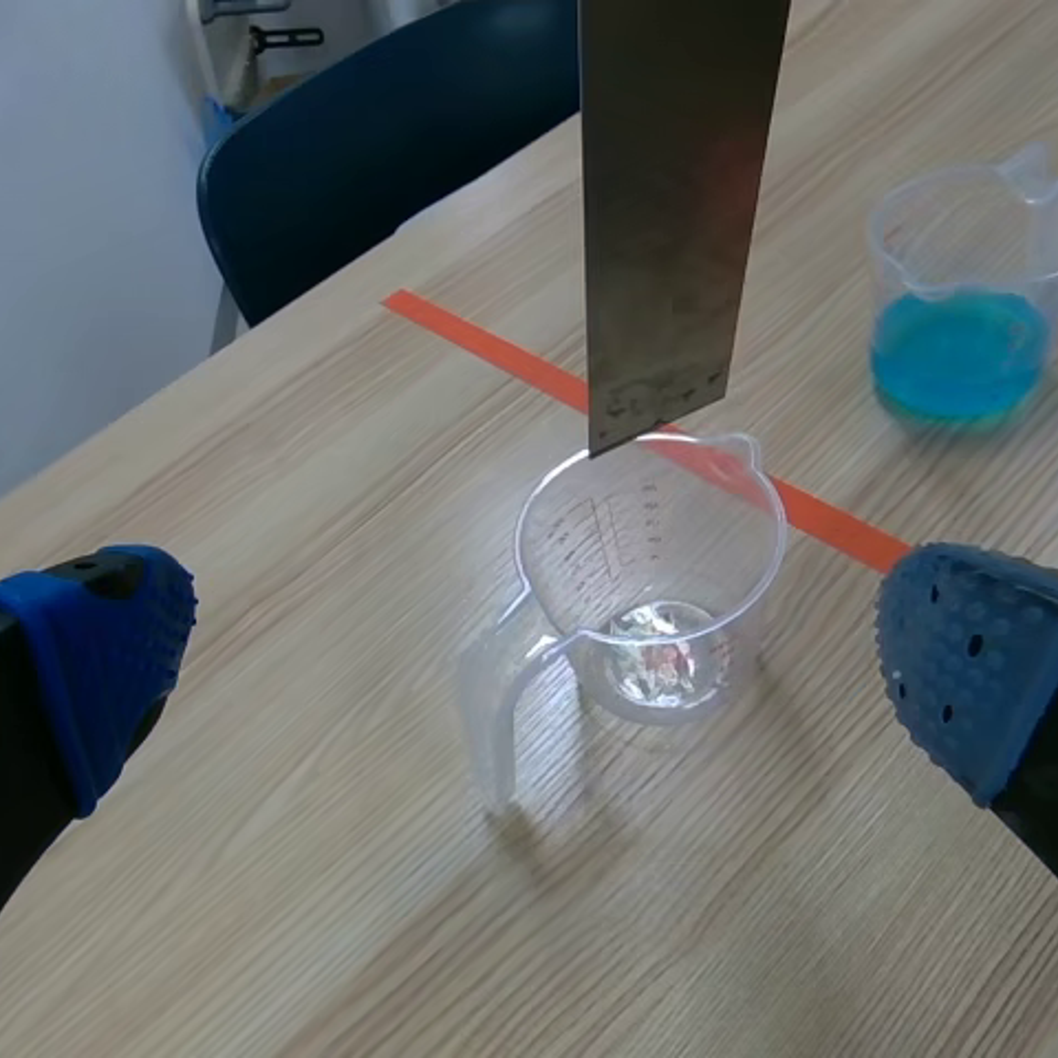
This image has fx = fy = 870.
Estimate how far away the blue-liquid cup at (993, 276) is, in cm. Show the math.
Physical span ≈ 11.4 cm
Endpoints: (991, 167), (996, 418)
Apparent span = √((996 − 991)² + (418 − 167)²) = 251 px
Depth = focal length × physical span ÷ apparent span = 870 × 11.4 ÷ 251 = 39.5 cm
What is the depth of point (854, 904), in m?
0.29
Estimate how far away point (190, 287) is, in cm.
167.9
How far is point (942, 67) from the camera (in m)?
0.62
